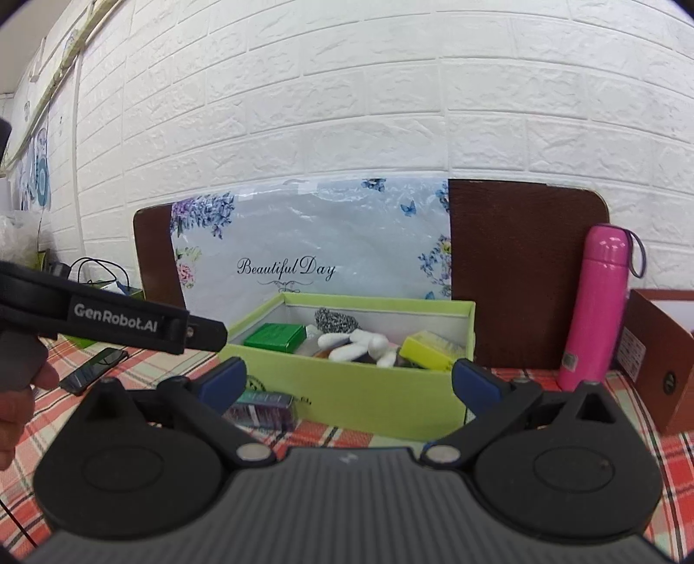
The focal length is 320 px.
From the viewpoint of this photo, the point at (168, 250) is 561 millimetres away.
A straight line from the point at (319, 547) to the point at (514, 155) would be 420 millimetres long.
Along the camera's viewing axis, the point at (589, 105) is 278 millimetres out.
